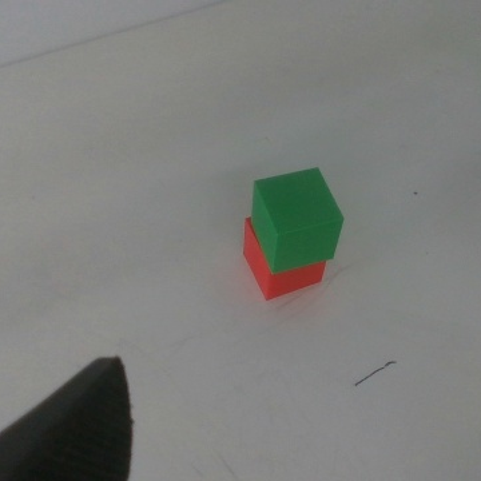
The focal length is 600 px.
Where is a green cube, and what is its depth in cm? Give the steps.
Location: (295, 215)
Edge pixels: (284, 174), (309, 263)
Size in pixels = √((309 − 284)² + (263 − 174)²) = 92 px
Physical size ≈ 6.9 cm
Distance = focal length × physical size / size in pixels = 600 × 6.9 / 92 = 45.0 cm
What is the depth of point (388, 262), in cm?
53.5
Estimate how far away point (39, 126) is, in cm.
59.9
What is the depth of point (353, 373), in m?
0.46
